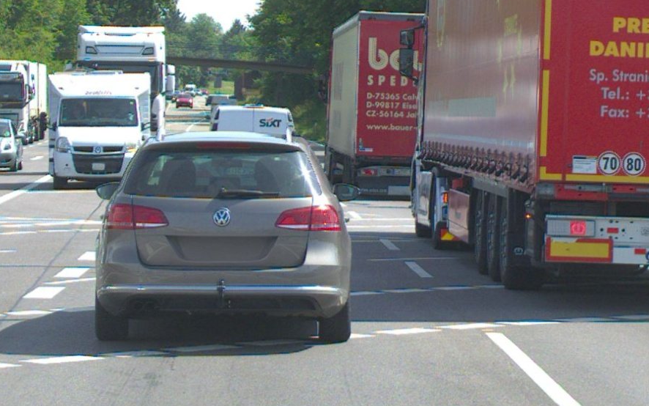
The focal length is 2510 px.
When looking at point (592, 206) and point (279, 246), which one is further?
point (592, 206)

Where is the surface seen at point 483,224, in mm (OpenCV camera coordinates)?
(1780, 242, 28104)

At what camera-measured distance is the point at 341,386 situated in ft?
48.1

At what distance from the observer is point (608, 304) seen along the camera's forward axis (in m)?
21.8

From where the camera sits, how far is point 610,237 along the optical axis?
67.7 feet

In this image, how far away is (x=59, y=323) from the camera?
62.6 feet

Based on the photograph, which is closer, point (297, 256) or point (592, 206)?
point (297, 256)

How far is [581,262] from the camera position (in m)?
20.6

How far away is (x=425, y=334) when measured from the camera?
722 inches

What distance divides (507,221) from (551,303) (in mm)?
4680

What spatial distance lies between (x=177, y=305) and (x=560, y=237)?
571cm

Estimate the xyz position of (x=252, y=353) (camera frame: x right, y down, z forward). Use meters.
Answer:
(-0.48, 0.99, 16.70)

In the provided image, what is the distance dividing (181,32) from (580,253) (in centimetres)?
4835

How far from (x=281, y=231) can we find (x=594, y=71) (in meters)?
5.07

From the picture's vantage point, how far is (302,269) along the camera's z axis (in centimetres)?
1615

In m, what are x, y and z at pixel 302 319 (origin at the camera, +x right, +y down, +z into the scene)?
(-0.14, 0.74, 16.26)

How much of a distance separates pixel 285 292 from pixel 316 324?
2.44 feet

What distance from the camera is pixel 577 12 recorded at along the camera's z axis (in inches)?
801

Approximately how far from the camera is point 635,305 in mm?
21809

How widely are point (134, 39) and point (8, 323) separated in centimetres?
4955
